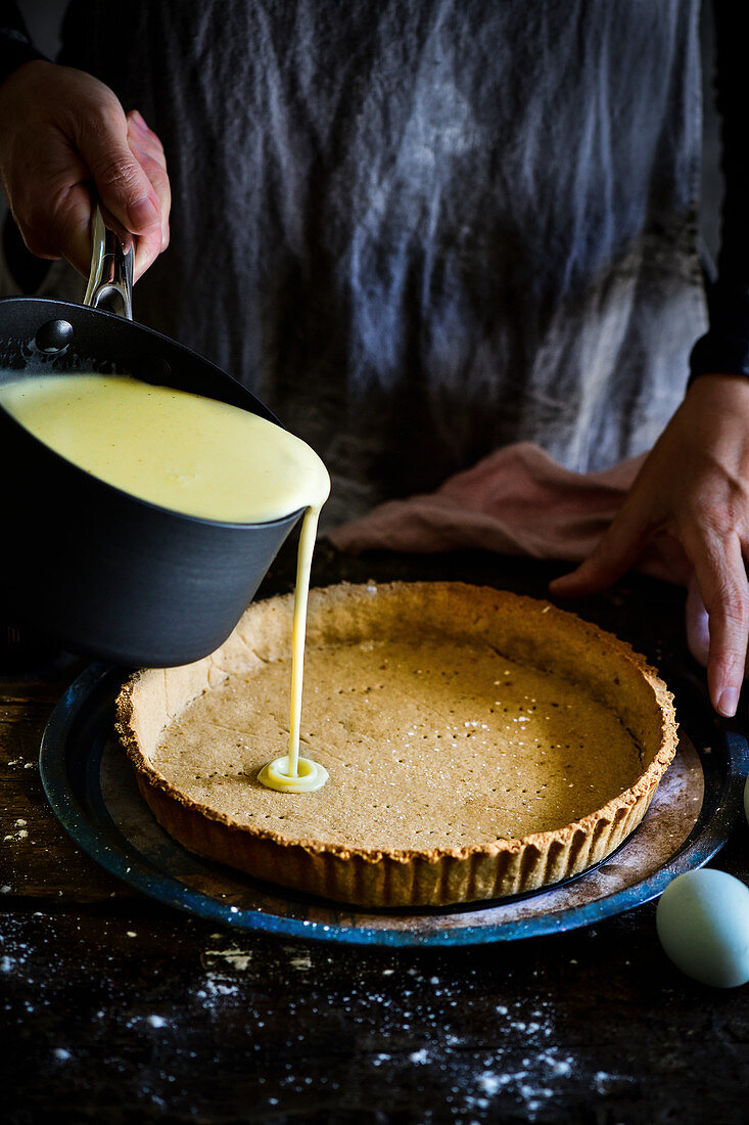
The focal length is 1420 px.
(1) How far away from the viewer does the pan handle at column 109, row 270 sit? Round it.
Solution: 25 in
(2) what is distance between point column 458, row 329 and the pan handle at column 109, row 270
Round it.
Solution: 13 in
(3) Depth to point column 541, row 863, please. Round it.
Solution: 23 in
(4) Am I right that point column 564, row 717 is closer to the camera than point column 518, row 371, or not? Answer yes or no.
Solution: Yes
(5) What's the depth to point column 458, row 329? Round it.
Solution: 36 in
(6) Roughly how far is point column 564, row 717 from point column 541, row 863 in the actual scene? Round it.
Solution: 6 in
